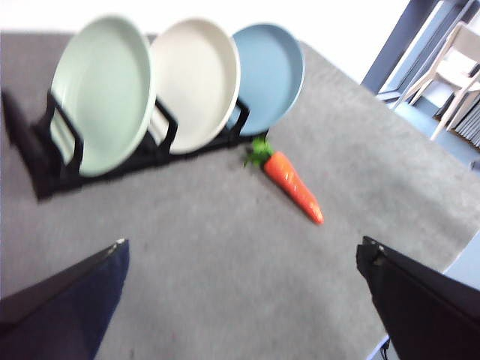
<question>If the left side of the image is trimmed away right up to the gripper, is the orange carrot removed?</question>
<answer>no</answer>
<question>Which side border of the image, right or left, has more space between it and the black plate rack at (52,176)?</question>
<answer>right</answer>
